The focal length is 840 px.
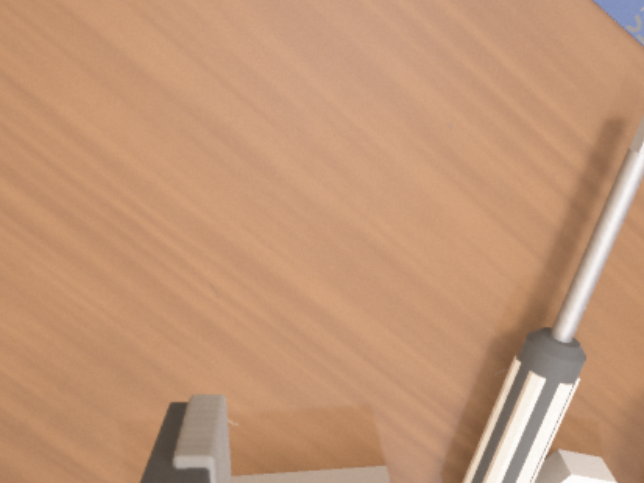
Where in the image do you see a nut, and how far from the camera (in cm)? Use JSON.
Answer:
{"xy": [569, 479], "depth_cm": 25.3}

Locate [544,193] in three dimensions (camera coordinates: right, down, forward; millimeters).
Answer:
(62, -13, 235)

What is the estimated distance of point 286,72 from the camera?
220 millimetres

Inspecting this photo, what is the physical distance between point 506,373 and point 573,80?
0.09 meters

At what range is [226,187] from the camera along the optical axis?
230mm

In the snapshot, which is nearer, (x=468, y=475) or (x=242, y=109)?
(x=242, y=109)

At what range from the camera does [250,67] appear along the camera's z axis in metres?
0.22

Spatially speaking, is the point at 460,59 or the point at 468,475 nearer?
the point at 460,59

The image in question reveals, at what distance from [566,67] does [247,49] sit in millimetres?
85

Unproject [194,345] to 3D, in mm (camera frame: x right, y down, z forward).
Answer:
(-38, 31, 246)

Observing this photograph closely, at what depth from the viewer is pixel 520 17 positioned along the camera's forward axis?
0.22 meters

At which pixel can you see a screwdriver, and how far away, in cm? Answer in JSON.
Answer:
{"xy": [546, 370], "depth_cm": 23.5}

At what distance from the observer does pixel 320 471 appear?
262mm

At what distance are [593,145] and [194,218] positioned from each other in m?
0.11

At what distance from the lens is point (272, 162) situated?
0.23m

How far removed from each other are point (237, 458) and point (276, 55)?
4.91 inches

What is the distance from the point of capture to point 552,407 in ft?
0.78

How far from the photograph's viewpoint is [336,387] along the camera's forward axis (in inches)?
9.97
